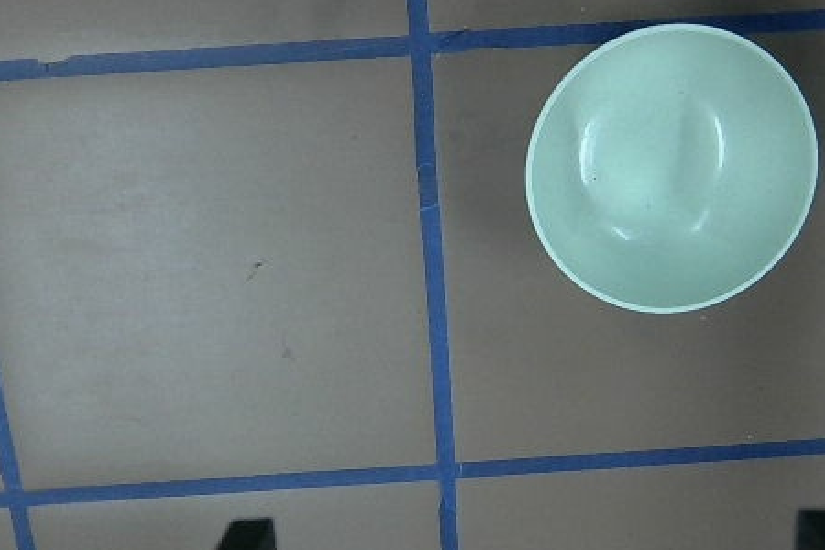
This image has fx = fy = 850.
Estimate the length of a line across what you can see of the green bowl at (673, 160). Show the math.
Physical size: about 13.4 cm
Opposite edges: (671, 24), (671, 312)
Apparent size = 312 - 24 = 288 px
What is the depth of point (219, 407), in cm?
47.3
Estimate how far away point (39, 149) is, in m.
0.436
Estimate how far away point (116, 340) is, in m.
0.462
